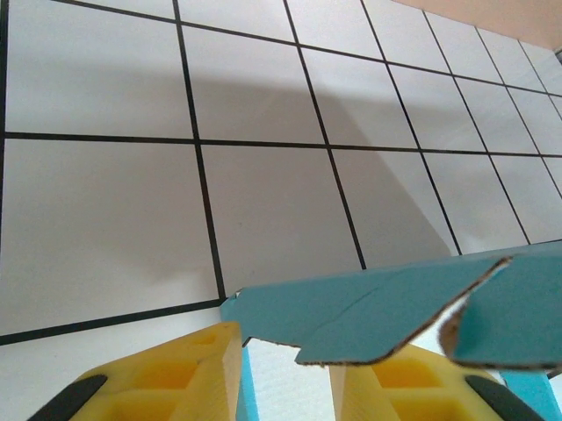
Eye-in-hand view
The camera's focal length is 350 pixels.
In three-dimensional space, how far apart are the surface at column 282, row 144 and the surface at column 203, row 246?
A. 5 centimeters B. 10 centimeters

B. 10 centimeters

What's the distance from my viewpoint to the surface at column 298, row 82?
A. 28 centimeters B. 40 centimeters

A. 28 centimeters

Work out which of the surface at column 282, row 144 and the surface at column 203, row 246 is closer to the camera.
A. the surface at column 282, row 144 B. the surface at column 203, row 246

B. the surface at column 203, row 246

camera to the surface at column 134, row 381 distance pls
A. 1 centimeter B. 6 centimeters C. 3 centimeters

B. 6 centimeters

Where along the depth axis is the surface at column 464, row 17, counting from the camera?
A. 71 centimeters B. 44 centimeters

B. 44 centimeters

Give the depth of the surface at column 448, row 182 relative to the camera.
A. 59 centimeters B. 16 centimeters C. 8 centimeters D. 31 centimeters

D. 31 centimeters

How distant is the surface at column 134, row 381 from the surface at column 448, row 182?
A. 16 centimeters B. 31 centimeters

B. 31 centimeters

